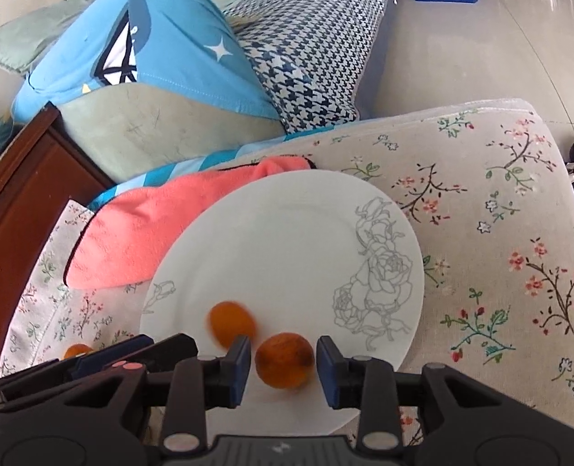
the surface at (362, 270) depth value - 20.2 cm
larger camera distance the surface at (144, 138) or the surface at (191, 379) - the surface at (144, 138)
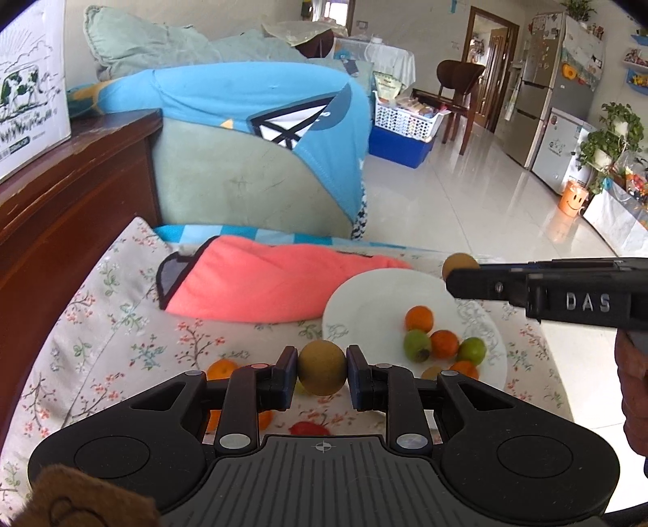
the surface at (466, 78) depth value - 178.2 cm
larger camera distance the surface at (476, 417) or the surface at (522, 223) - the surface at (522, 223)
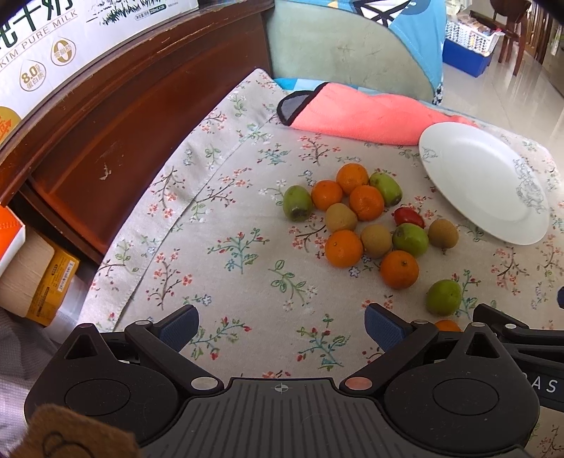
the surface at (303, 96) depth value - 32.9 cm
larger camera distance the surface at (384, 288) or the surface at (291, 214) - the surface at (291, 214)
